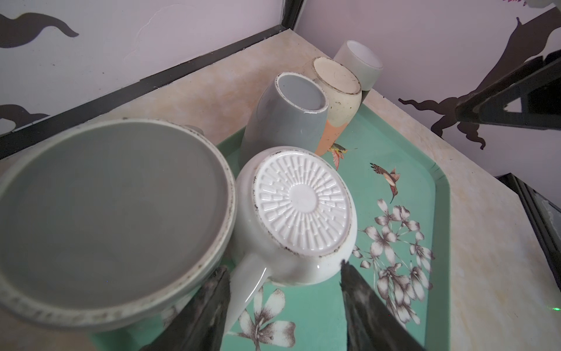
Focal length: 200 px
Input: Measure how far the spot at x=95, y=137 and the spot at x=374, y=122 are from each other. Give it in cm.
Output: The segment joining the spot at x=95, y=137 and the spot at x=374, y=122 has a length of 42 cm.
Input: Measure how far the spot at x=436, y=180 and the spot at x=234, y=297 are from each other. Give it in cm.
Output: The segment joining the spot at x=436, y=180 and the spot at x=234, y=297 has a length of 43 cm.
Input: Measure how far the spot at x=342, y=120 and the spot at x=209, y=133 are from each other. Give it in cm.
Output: The segment joining the spot at x=342, y=120 and the spot at x=209, y=133 has a length of 16 cm.
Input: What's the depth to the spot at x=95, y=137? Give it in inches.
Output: Seen from the camera, the spot at x=95, y=137 lies at a depth of 4 in.
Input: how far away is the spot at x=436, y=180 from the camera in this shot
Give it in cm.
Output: Along the camera's viewing axis, the spot at x=436, y=180 is 38 cm out.
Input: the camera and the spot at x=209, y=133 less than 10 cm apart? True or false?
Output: false
